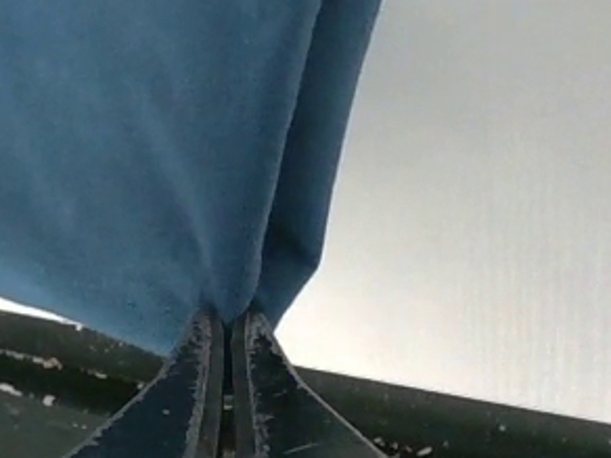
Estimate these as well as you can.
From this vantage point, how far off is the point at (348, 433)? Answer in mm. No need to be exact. Approx. 92 mm.
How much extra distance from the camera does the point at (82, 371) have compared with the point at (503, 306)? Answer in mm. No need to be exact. Approx. 118 mm.
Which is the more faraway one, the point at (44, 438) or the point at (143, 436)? The point at (44, 438).
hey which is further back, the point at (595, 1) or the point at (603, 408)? The point at (603, 408).
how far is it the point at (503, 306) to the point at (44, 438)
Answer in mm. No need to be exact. Approx. 219 mm.
